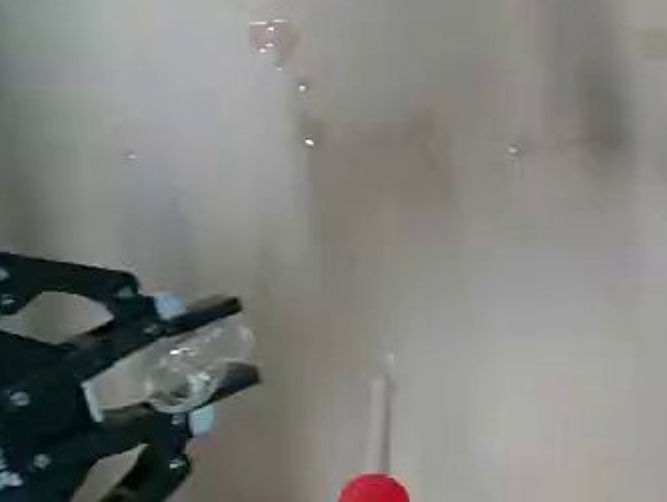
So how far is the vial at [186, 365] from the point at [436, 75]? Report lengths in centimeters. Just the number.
23.4
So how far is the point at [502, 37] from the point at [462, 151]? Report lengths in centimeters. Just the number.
6.4
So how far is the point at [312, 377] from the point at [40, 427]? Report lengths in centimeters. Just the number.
25.9
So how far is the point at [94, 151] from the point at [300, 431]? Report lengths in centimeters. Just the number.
22.7
